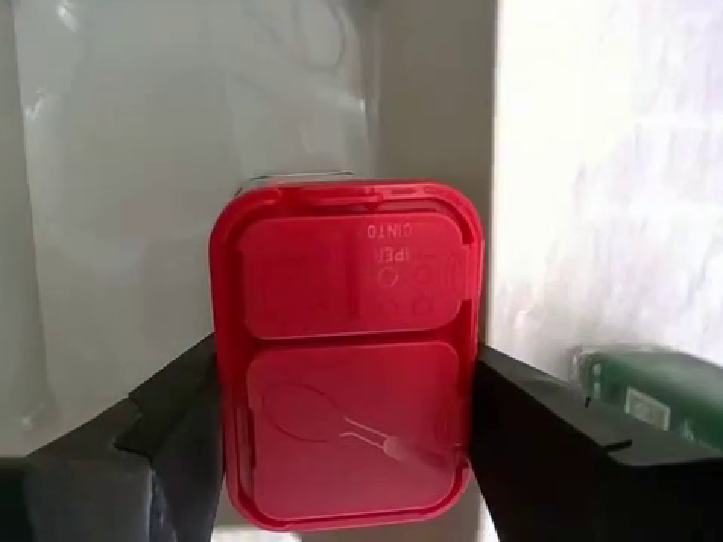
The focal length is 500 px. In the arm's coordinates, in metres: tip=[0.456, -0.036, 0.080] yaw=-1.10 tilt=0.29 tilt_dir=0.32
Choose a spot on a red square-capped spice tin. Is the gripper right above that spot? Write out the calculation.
Red square-capped spice tin: at (345, 258)
Where the gripper would land: (344, 355)
Offset right in the image: about -0.004 m
Offset up in the image: about 0.022 m
Image right, in the arm's axes = (cos(yaw), sin(yaw)) = (cos(-1.10), sin(-1.10)) = (0.454, -0.891)
Image up, in the arm's axes = (-sin(yaw), cos(yaw)) = (0.891, 0.454)
Move = offset right * image right + offset up * image up = -0.004 * (0.454, -0.891) + 0.022 * (0.891, 0.454) = (0.018, 0.014) m
New position = tip + move = (0.456, -0.036) + (0.018, 0.014) = (0.474, -0.022) m
Distance to move = sqrt(0.018^2 + 0.014^2) = 0.023 m
Lined up (within 0.02 m)? 0.023 >= 0.02, so no
